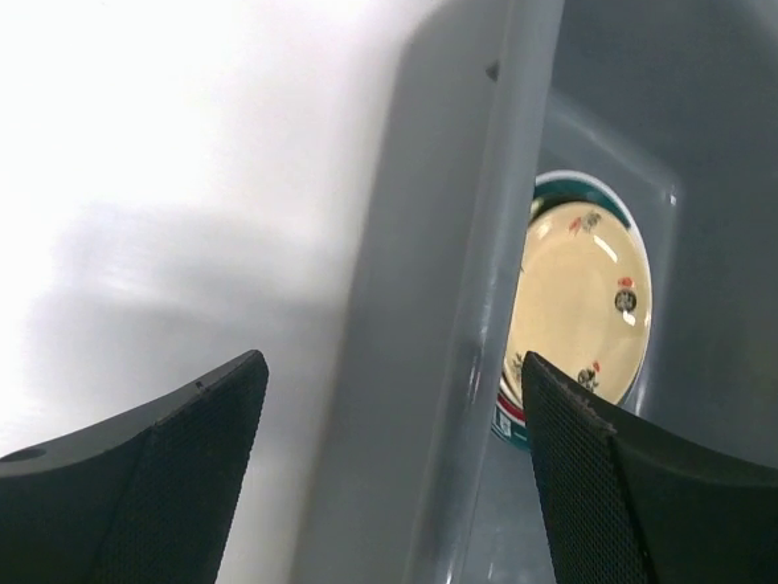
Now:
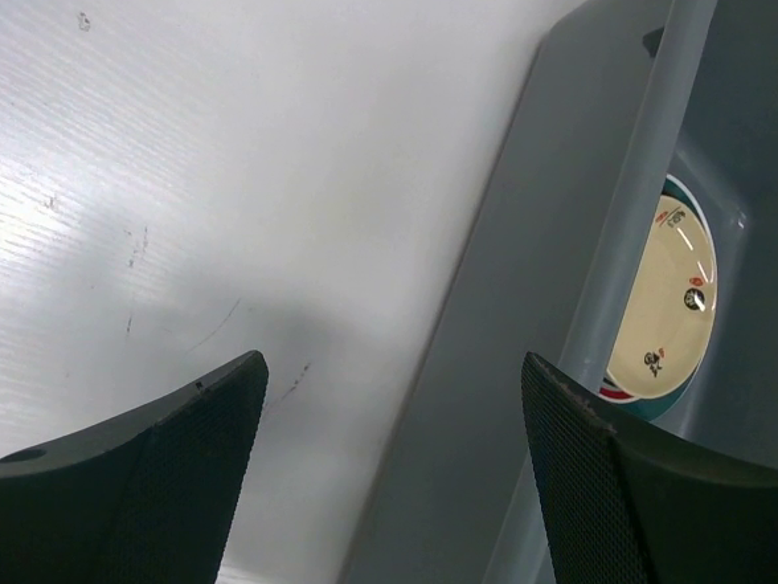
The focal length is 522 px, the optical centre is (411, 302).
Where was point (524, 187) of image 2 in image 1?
[392, 246]
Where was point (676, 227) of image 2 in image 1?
[593, 232]
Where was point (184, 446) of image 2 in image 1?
on the gripper
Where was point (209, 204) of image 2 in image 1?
[3, 347]
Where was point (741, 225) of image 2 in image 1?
[673, 199]
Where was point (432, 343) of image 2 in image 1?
[326, 425]
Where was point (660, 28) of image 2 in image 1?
[497, 60]
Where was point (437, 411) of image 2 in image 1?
[331, 515]
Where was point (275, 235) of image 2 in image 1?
[103, 359]
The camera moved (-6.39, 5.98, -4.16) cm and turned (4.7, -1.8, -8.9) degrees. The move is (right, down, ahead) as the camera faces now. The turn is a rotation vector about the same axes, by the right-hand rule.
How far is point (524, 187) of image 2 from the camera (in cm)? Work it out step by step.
In image 1: (392, 246)
Lens distortion: small
With the camera's turn undone = (392, 246) rotated by (-4.7, 1.8, 8.9) degrees = (414, 288)
Parallax in x = 414 - 524 = -110 px
Pixels from centre = 414 - 411 = 3 px
Depth = (focal length * move right - pixels from centre * move ahead) / parallax = (522 * (-6.39) - 3 * (-4.16)) / (-110) = (-3335.58 - (-12.48)) / (-110) = -3323.1 / (-110) = 30.2 cm
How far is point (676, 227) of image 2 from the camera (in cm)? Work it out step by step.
In image 1: (593, 232)
Lens distortion: small
With the camera's turn undone = (593, 232) rotated by (-4.7, 1.8, 8.9) degrees = (616, 305)
Parallax in y = 305 - 227 = 78 px
Pixels from centre = 305 - 302 = 3 px
Depth = (focal length * move down - pixels from centre * move ahead) / parallax = (522 * 5.98 - 3 * (-4.16)) / 78 = (3121.56 - (-12.48)) / 78 = 3134.04 / 78 = 40.2 cm
